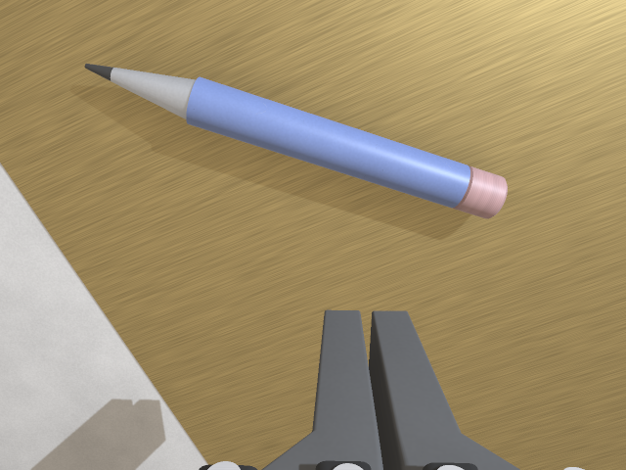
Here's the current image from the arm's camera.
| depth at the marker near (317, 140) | 14 cm |
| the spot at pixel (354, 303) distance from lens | 17 cm |
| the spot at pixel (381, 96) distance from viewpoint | 15 cm |
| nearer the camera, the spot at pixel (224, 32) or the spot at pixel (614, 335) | The spot at pixel (224, 32) |
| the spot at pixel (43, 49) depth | 14 cm |
